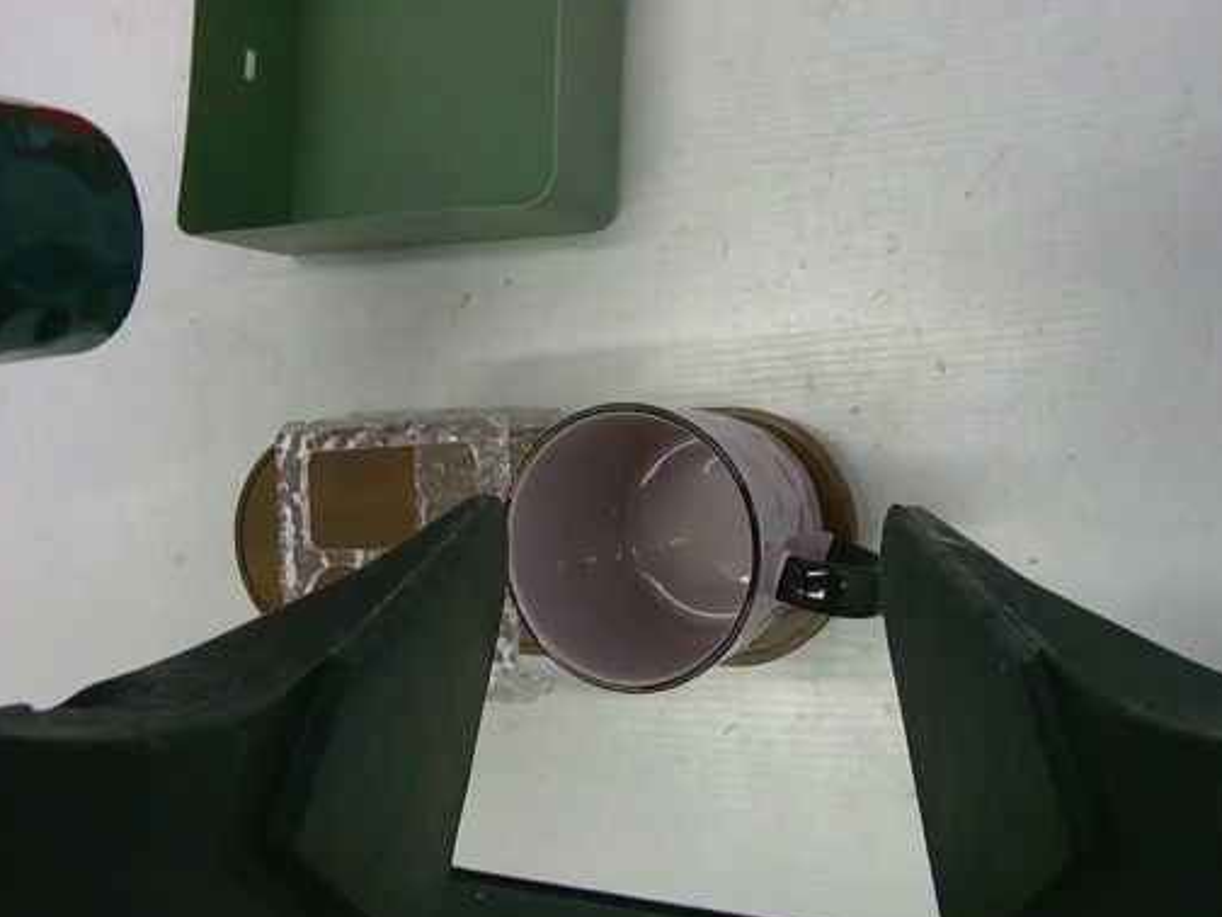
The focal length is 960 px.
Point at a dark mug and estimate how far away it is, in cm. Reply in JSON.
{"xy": [37, 197], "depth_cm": 28.0}
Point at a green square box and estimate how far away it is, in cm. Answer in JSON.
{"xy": [408, 59], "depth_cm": 47.8}
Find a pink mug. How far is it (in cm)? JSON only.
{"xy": [667, 532], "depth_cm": 37.9}
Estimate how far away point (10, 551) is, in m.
0.568
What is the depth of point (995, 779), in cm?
9.3
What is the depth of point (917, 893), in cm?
36.5
